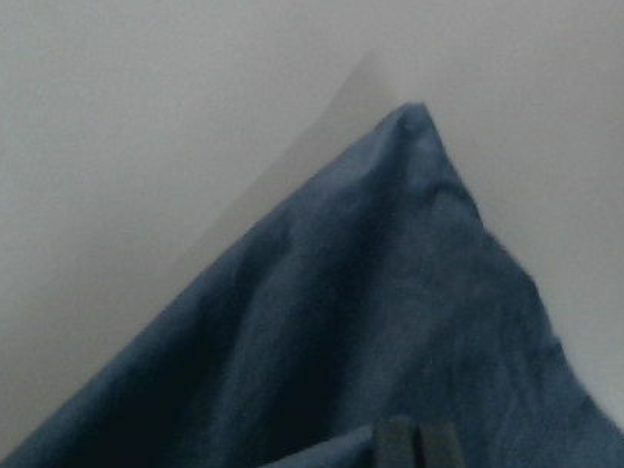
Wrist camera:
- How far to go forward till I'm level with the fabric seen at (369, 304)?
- 11.9 centimeters
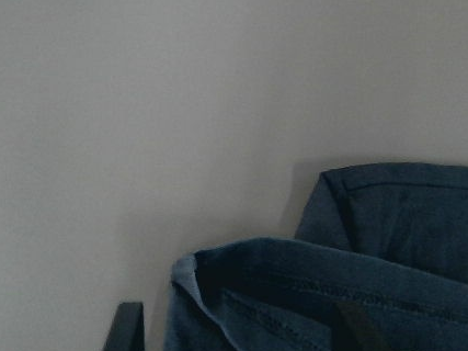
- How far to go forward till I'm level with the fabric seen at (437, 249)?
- 10.6 centimeters
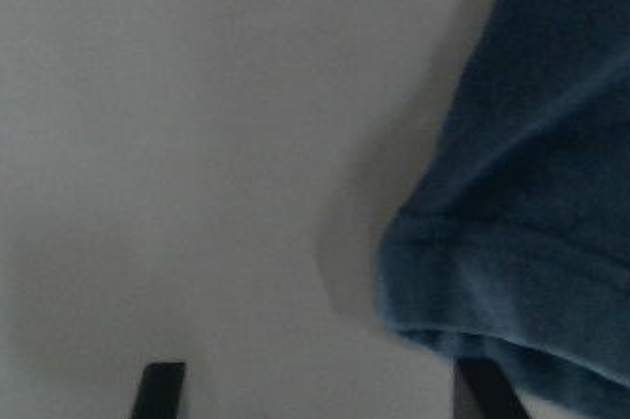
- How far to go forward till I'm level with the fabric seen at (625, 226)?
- 3.4 centimeters
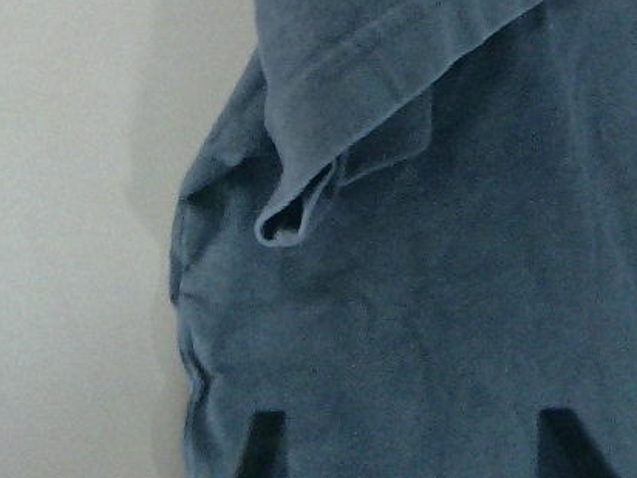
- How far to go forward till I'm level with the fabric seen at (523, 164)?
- 9.2 centimeters
